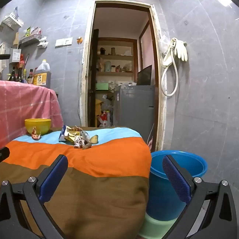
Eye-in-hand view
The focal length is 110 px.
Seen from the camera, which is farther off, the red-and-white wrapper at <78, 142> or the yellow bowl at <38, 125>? The yellow bowl.
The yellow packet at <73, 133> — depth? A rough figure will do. Around 367 mm.
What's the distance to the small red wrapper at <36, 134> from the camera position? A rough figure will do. Around 359 mm.
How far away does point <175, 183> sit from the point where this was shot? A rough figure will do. Around 76 mm.
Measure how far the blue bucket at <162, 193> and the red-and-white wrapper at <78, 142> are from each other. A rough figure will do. Around 337 mm.
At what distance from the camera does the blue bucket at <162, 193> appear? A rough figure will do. Around 320 mm.
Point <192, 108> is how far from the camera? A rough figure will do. Around 735 mm.
